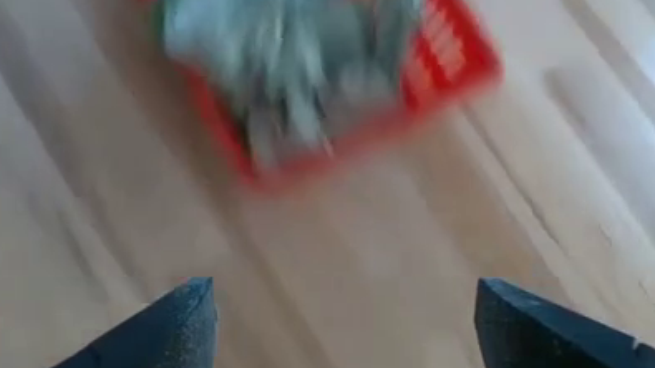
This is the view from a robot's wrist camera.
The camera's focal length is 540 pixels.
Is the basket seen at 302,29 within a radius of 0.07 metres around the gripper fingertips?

No.

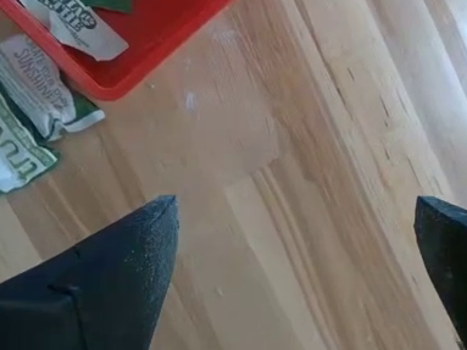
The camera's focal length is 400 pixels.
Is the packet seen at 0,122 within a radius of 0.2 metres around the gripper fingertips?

Yes.

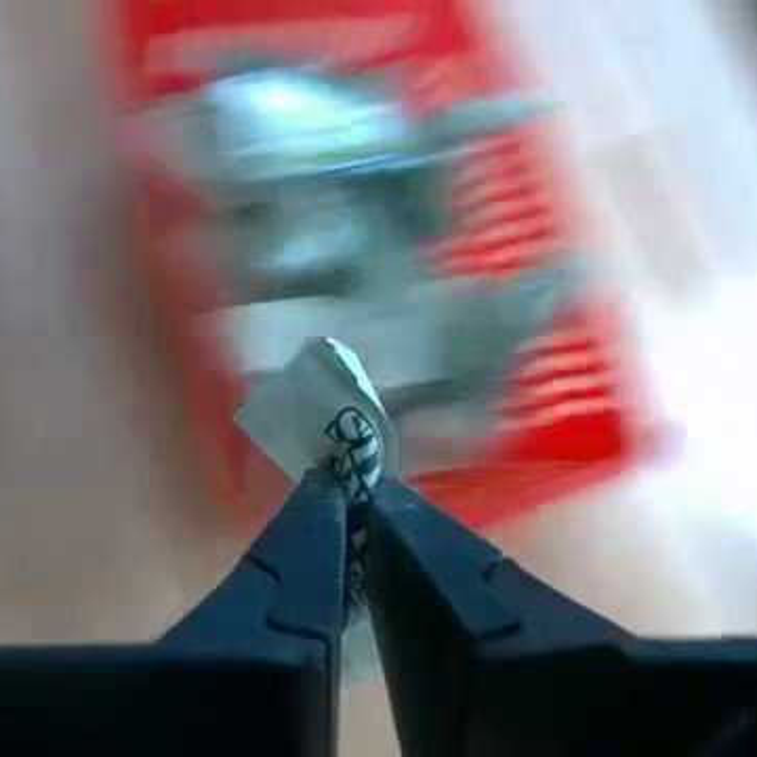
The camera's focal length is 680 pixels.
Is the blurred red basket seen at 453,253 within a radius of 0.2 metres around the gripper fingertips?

Yes.

